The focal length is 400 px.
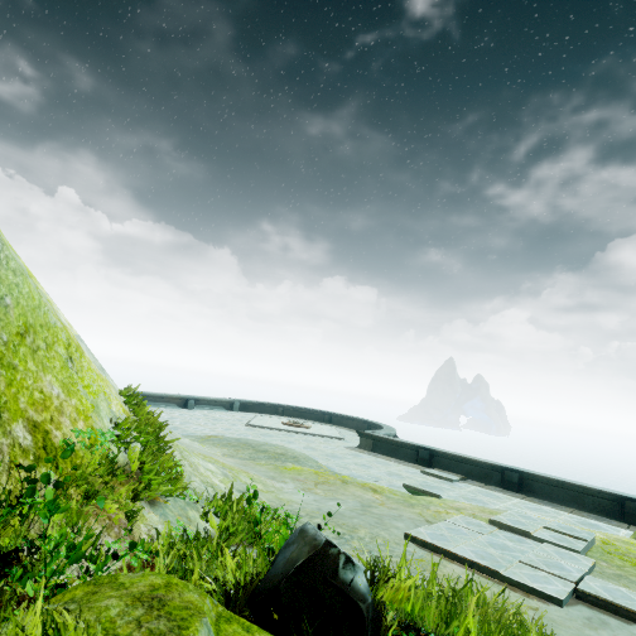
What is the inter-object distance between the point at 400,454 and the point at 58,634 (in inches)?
753

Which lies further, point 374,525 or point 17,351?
point 374,525

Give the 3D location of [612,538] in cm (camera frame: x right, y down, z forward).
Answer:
(659, 497, 913)

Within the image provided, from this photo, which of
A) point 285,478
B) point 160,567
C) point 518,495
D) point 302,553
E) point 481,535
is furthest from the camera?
point 518,495

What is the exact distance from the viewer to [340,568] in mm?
2353

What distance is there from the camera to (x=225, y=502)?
228 inches

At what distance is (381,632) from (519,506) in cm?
1314

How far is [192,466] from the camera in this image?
7.07 meters

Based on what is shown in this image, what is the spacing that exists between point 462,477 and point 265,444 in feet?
26.5

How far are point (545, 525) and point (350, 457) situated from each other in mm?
9920

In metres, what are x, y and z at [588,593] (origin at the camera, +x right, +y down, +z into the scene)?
(3.82, 3.92, 5.73)

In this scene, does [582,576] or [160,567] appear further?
[582,576]

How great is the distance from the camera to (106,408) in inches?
210

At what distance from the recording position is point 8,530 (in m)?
2.89

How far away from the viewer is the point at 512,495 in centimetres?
1493

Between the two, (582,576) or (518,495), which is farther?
(518,495)

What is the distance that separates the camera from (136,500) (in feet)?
14.7

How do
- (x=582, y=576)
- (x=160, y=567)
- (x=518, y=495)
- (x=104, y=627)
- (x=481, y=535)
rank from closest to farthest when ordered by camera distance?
(x=104, y=627) → (x=160, y=567) → (x=582, y=576) → (x=481, y=535) → (x=518, y=495)

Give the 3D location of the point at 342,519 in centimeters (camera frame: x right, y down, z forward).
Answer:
(45, 381, 751)

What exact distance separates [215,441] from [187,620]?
536 inches

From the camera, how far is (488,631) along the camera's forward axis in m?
2.18

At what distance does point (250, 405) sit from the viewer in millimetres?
30078

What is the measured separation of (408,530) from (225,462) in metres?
4.34
